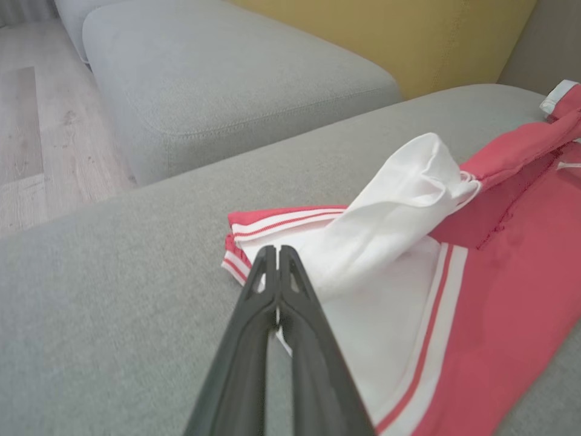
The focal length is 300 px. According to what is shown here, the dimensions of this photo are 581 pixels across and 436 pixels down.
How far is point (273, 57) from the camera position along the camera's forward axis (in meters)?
0.612

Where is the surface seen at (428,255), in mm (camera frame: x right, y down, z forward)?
(103, 28, 225)

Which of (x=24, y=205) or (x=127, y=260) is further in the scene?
(x=24, y=205)

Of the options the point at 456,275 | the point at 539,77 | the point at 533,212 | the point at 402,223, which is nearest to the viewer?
the point at 402,223

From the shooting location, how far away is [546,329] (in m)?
0.192

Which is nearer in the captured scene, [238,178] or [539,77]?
[238,178]

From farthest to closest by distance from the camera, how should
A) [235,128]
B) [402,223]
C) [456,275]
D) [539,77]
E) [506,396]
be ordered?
1. [539,77]
2. [235,128]
3. [456,275]
4. [506,396]
5. [402,223]

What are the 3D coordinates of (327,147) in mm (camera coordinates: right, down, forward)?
(44, -84, 357)

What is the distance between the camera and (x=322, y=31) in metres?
0.869

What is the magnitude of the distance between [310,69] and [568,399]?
594mm

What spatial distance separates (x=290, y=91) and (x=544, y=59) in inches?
26.28

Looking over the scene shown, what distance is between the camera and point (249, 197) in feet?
0.913

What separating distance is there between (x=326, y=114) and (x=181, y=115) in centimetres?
25.8

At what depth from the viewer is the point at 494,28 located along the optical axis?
64.9cm

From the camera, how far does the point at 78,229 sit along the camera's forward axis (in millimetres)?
250

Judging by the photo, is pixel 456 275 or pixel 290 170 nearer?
pixel 456 275

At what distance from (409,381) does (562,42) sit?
0.919m

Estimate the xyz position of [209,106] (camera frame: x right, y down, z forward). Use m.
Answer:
(-0.132, -0.182, 0.482)

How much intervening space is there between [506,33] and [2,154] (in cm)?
154.5

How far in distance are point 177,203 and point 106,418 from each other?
0.589ft

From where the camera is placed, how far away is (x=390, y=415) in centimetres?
15.2

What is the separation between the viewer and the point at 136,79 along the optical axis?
0.562 m

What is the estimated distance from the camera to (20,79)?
1445 mm
